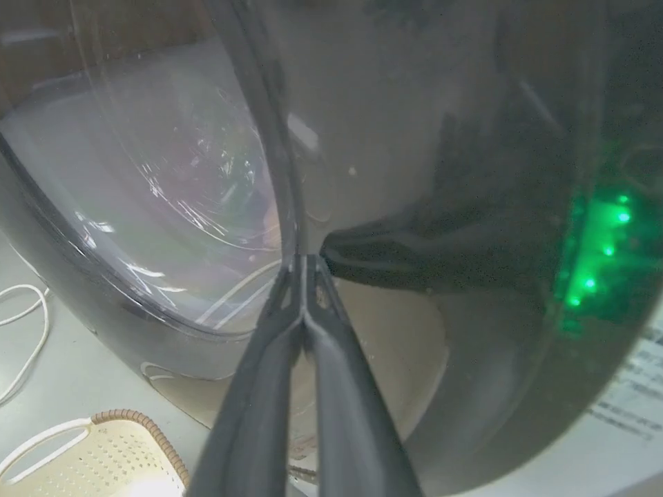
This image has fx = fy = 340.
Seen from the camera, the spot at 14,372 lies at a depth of 55.3 cm.
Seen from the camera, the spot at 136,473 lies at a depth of 44.8 cm.
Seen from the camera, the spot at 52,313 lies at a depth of 65.2 cm.
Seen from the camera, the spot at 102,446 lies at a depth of 39.6 cm.
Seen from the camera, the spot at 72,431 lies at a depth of 37.1 cm.
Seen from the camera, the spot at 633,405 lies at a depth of 11.0 cm.
